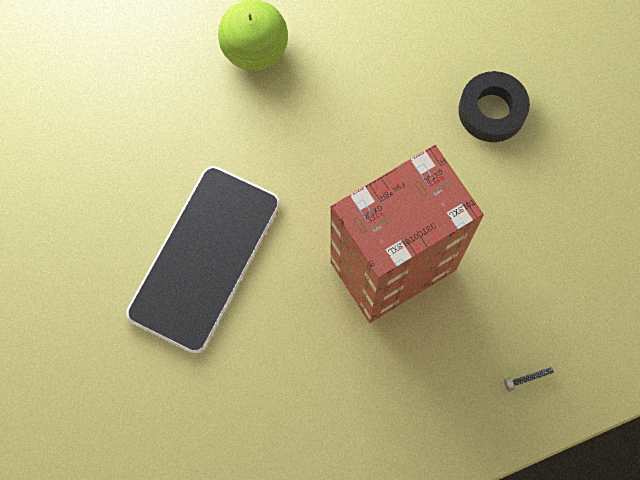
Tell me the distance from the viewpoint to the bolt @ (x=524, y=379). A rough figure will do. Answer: The camera sees the bolt @ (x=524, y=379) at a depth of 83 centimetres.
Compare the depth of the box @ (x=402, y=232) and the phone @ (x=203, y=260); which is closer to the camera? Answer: Of the phone @ (x=203, y=260) and the box @ (x=402, y=232), the one nearer the lens is the box.
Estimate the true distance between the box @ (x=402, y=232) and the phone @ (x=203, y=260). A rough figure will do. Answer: Going straight from the box @ (x=402, y=232) to the phone @ (x=203, y=260) covers 23 centimetres.
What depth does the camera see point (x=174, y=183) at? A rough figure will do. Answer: Judging by eye, point (x=174, y=183) is 89 centimetres from the camera.
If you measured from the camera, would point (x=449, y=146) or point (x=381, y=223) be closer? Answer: Out of point (x=449, y=146) and point (x=381, y=223), closest to the camera is point (x=381, y=223).
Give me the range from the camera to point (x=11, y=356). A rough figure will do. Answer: From the viewpoint of this photo, point (x=11, y=356) is 85 centimetres away.
